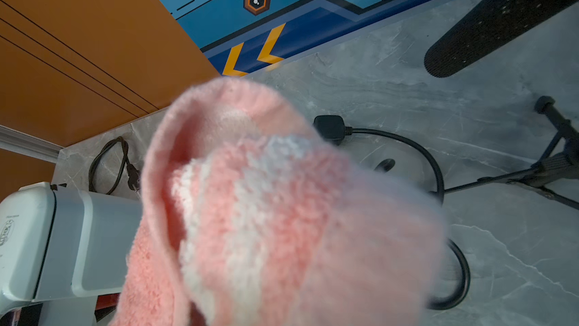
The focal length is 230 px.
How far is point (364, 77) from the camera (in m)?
0.38
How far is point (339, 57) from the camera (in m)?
0.41
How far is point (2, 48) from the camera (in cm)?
41.2
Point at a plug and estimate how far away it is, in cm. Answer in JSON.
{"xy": [329, 125], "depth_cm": 33.7}
